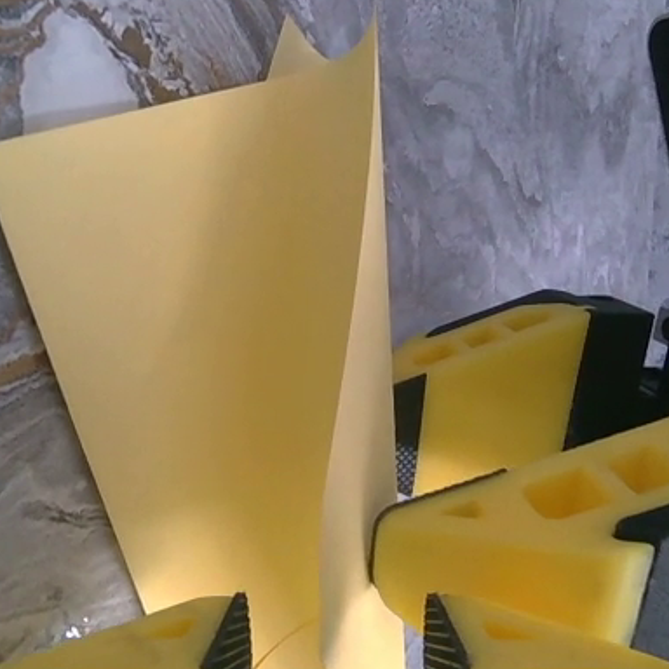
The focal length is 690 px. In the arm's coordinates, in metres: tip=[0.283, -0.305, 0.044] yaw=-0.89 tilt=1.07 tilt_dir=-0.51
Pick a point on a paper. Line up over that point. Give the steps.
Paper: at (197, 239)
Spot straight below the gripper: (182, 588)
Gap right in the image ≈ 0.004 m
Gap up in the image ≈ 0.054 m
Image right, in the arm's axes = (cos(yaw), sin(yaw)) = (cos(-0.89), sin(-0.89)) = (0.629, -0.777)
Image up, in the arm's axes = (-sin(yaw), cos(yaw)) = (0.777, 0.629)
Move = gap right × image right + gap up × image up = 0.004 × (0.629, -0.777) + 0.054 × (0.777, 0.629) = (0.044, 0.031) m
Goal = tip + move = (0.283, -0.305) + (0.044, 0.031) = (0.327, -0.274) m
Length of the move = √(0.044² + 0.031²) = 0.054 m
Lined up already (within 0.02 m)? 0.054 ≥ 0.02, so no
